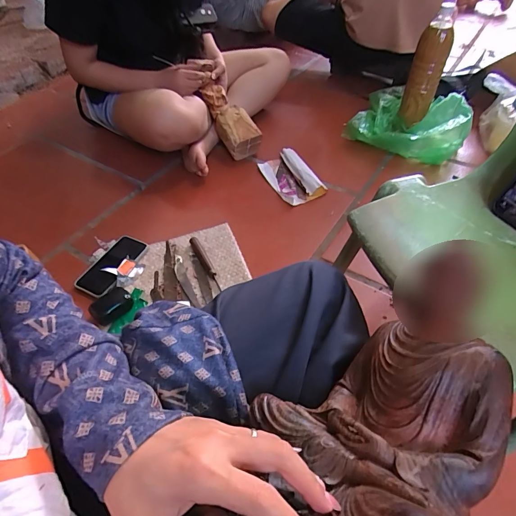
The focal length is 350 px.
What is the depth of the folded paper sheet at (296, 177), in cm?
93.1
